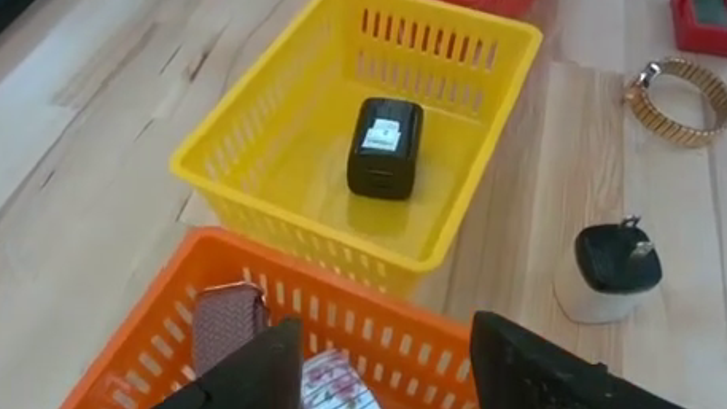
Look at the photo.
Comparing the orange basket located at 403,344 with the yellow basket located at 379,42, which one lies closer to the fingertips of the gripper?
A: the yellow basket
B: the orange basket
B: the orange basket

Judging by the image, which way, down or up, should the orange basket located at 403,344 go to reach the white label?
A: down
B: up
B: up

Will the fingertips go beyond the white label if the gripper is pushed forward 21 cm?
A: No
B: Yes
B: Yes

